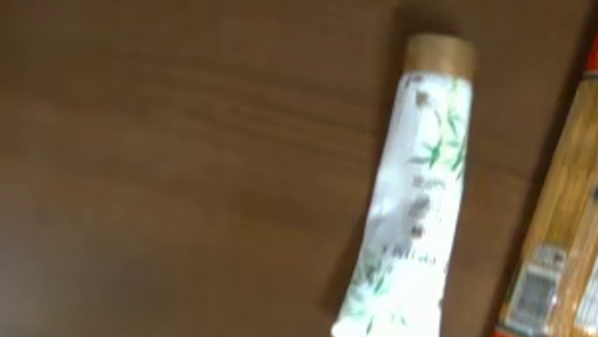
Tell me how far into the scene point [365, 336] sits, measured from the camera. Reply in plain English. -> Roughly 42.7 centimetres from the viewpoint.
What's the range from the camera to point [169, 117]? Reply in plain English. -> Maybe 49.8 centimetres.
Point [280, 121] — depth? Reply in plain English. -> I'd estimate 48.2 centimetres.
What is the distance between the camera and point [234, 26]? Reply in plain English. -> Estimated at 49.8 centimetres.
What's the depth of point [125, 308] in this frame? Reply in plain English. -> The depth is 48.6 centimetres.
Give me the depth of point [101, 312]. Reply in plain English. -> Looks like 48.8 centimetres.
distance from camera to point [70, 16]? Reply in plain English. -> 52.4 centimetres, roughly.
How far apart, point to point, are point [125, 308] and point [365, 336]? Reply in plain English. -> roughly 18.2 centimetres
